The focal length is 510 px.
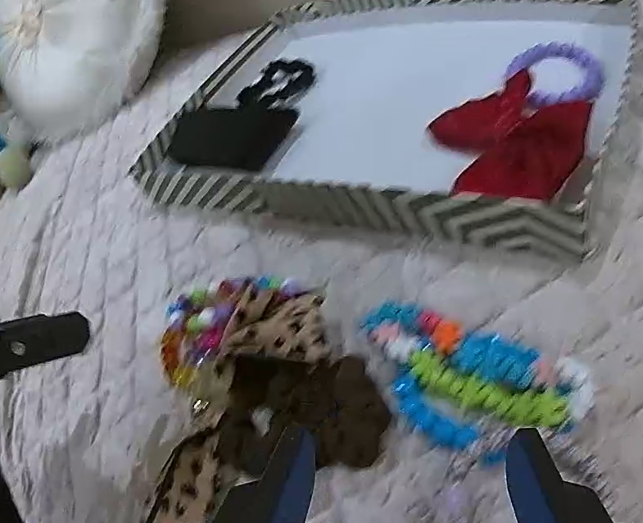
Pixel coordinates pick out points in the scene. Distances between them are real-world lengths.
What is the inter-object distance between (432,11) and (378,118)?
0.132 metres

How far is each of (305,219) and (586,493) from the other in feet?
0.746

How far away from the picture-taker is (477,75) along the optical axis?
12.20 inches

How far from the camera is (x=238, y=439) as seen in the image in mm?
197

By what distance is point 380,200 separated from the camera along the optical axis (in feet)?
0.765

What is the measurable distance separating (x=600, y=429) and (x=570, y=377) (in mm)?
26

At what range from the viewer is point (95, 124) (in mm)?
615

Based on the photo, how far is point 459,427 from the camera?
169 millimetres

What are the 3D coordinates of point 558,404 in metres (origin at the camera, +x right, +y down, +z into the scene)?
(0.078, 0.047, 0.150)

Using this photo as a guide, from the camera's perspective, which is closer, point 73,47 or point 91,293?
point 91,293

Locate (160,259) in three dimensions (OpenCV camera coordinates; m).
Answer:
(-0.113, -0.003, 0.344)

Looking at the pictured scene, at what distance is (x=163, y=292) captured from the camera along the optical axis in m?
0.317

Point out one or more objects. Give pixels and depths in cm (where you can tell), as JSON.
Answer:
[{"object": "leopard scrunchie", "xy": [266, 355], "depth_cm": 20.1}, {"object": "red bow", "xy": [512, 138], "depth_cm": 23.0}, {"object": "striped tray", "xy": [365, 211], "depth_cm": 24.8}, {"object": "purple bracelet", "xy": [554, 67]}, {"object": "blue-green bracelet", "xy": [467, 364]}, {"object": "round white cushion", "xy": [78, 3], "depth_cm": 52.1}]

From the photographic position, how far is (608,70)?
0.263 meters

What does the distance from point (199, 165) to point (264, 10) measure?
35.1cm

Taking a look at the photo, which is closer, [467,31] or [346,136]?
[346,136]

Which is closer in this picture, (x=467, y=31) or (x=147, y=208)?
(x=467, y=31)

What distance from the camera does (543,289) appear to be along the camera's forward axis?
19.8 cm
